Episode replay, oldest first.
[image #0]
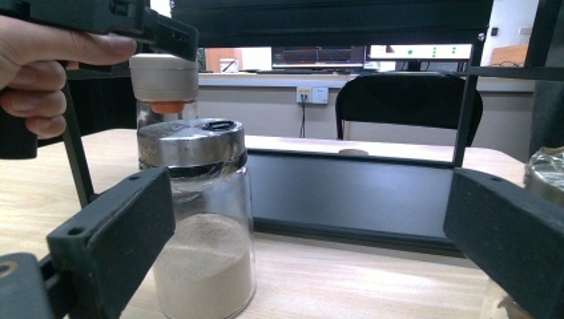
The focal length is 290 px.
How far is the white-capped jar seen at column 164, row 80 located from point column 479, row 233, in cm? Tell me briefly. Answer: 23.9 cm or so.
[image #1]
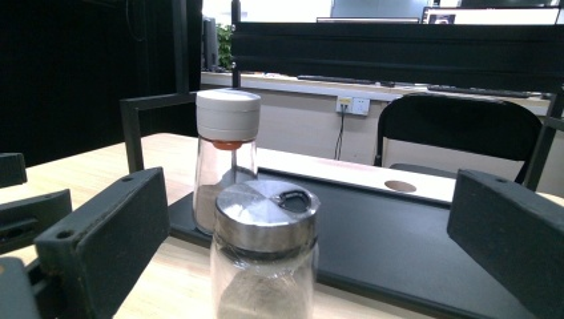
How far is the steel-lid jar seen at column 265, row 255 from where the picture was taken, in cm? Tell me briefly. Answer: About 13.9 cm.
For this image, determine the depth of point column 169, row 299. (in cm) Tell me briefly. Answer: 24.1 cm or so.
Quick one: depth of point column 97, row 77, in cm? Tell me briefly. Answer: Approximately 140.0 cm.
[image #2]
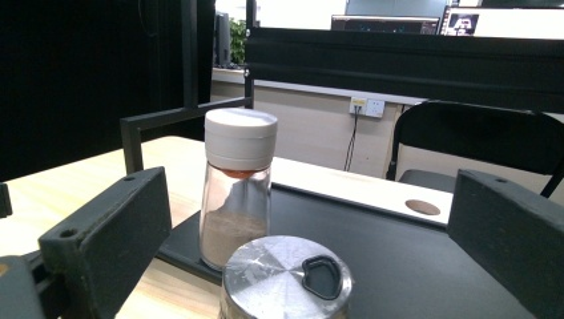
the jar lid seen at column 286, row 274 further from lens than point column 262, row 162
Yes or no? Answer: no
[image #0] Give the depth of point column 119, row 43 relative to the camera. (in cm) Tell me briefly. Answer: The camera is 20.7 cm from point column 119, row 43.
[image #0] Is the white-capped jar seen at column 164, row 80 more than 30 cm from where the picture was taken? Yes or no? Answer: no
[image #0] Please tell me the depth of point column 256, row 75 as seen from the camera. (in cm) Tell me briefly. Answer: 170.8 cm from the camera.
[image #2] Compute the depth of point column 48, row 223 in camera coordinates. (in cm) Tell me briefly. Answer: Point column 48, row 223 sits about 32.8 cm away.
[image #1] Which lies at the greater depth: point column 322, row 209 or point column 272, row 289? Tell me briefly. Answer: Point column 322, row 209 is more distant.
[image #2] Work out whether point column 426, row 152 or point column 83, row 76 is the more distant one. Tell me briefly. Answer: It would be point column 426, row 152.
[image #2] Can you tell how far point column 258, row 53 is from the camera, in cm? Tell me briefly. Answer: Its depth is about 38.8 cm.
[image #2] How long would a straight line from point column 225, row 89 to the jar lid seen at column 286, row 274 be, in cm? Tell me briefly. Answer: About 190.9 cm.
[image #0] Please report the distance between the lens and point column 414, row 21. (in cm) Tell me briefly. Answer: The depth is 35.1 cm.
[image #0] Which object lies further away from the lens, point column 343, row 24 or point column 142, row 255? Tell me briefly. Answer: Point column 343, row 24 is further.
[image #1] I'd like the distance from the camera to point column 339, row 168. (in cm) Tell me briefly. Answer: Point column 339, row 168 sits about 55.1 cm away.
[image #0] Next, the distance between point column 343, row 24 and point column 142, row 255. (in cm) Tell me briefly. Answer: Just about 37.5 cm.
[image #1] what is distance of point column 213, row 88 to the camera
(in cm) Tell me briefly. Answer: Somewhere near 194.3 cm.
